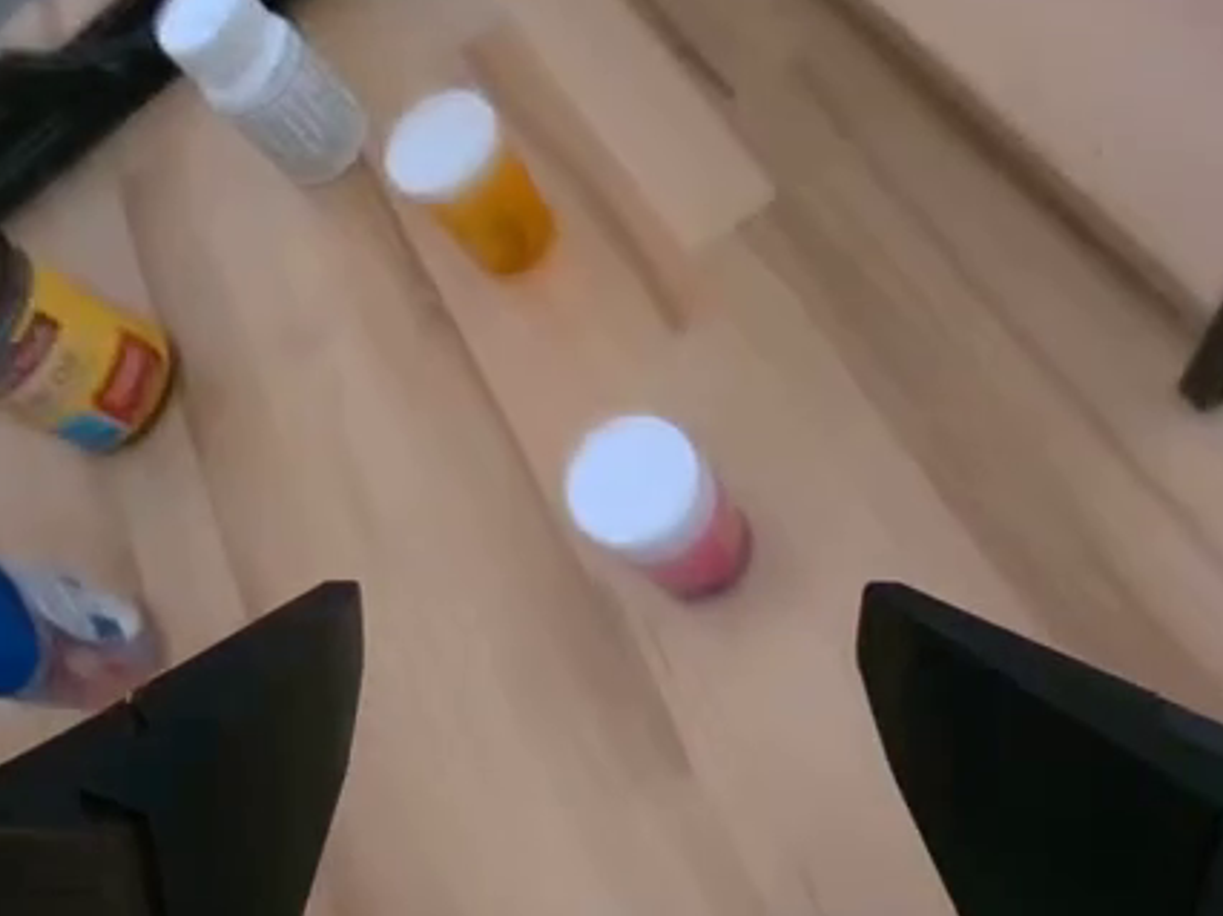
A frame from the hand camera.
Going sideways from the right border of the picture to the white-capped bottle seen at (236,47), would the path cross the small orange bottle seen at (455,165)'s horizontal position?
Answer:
yes
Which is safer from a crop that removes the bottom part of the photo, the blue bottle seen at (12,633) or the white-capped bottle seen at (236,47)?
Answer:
the white-capped bottle
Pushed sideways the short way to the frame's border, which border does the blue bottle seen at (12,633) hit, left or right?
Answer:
left
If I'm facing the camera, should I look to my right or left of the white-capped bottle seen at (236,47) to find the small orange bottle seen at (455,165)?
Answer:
left
